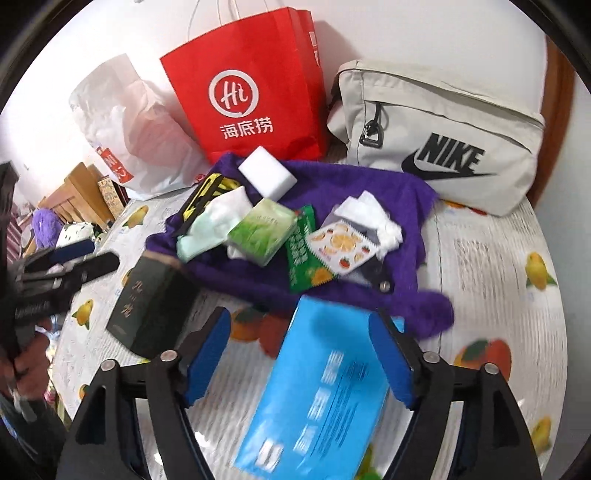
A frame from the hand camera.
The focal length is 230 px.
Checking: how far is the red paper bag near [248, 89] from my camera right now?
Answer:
The z-distance from the camera to the red paper bag near [248, 89] is 26.6 cm.
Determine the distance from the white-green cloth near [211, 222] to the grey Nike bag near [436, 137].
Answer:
As the crow flies, the white-green cloth near [211, 222] to the grey Nike bag near [436, 137] is 31.0 cm.
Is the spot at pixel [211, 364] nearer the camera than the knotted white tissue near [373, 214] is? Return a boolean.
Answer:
true
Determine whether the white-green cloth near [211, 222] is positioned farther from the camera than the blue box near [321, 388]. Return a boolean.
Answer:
true
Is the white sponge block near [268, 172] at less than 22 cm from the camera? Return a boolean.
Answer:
false
